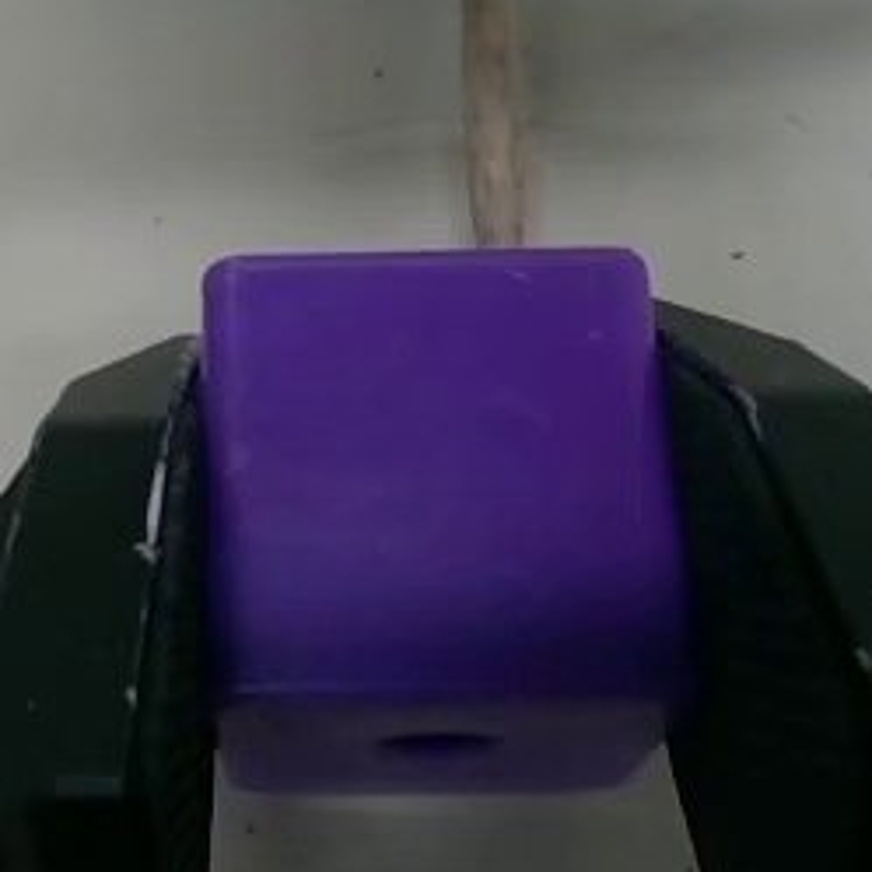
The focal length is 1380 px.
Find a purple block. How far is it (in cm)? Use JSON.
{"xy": [446, 502], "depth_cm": 7.8}
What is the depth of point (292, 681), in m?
0.07
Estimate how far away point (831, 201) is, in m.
0.12
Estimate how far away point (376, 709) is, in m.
0.07
